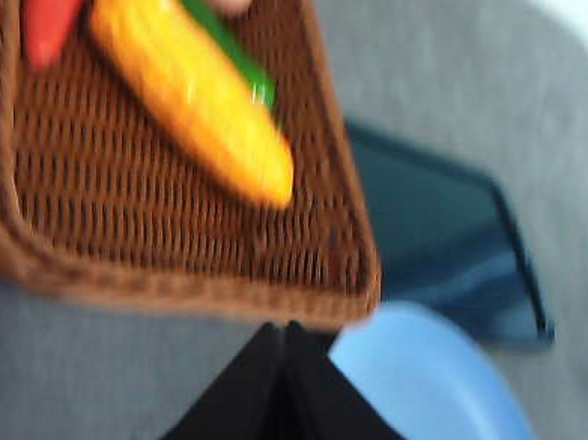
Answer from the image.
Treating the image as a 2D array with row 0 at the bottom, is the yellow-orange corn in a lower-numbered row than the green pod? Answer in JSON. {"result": "yes"}
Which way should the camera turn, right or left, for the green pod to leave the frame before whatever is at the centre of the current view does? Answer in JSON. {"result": "right"}
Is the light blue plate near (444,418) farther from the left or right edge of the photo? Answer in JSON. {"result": "left"}
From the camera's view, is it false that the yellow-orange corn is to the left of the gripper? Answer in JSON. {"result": "no"}
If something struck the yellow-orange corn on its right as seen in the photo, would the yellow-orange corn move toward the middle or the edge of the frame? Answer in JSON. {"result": "the edge"}
